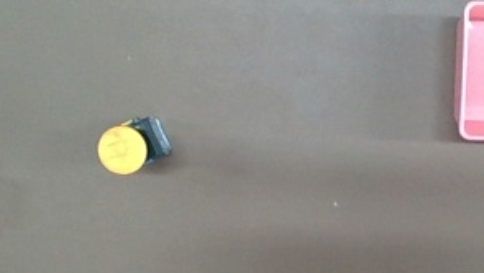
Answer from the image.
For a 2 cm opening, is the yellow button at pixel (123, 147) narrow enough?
no
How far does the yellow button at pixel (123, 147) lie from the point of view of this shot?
50.3 cm
